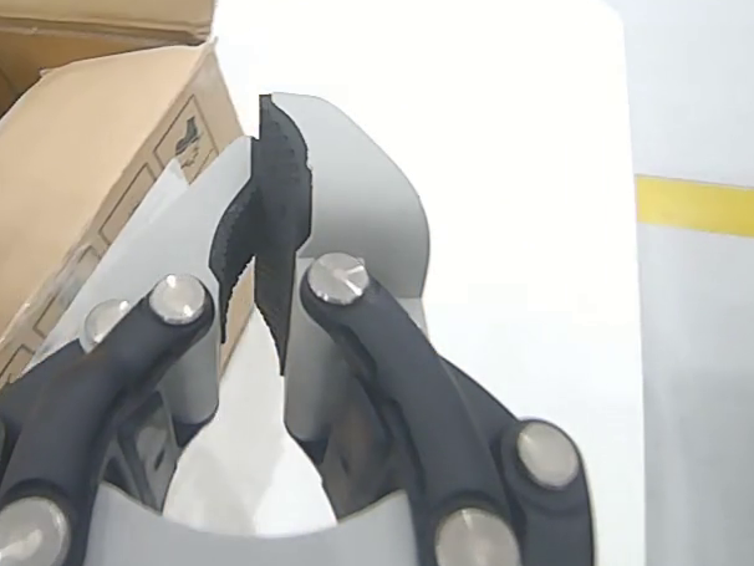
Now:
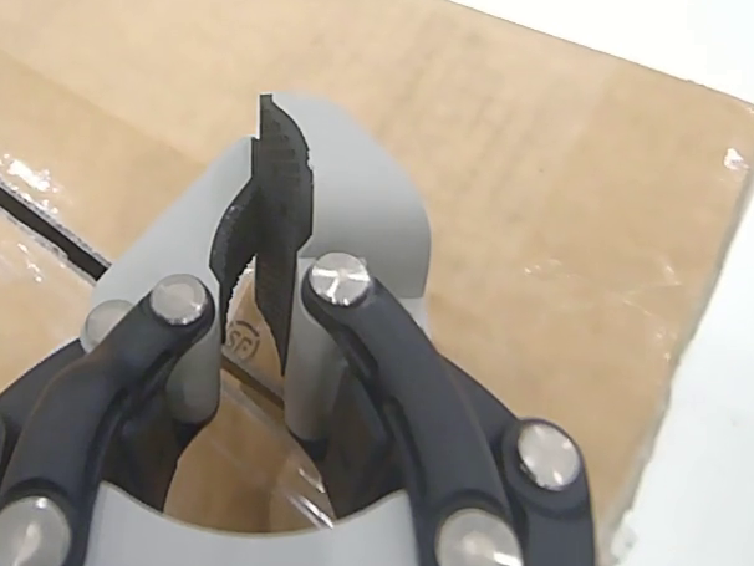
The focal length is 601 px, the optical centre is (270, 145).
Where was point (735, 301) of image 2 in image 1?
hidden
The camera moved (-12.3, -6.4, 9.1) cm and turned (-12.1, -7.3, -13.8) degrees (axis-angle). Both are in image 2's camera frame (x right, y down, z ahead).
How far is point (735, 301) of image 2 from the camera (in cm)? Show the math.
In image 1: hidden, so can't triangulate
Depth ~ 26.4 cm
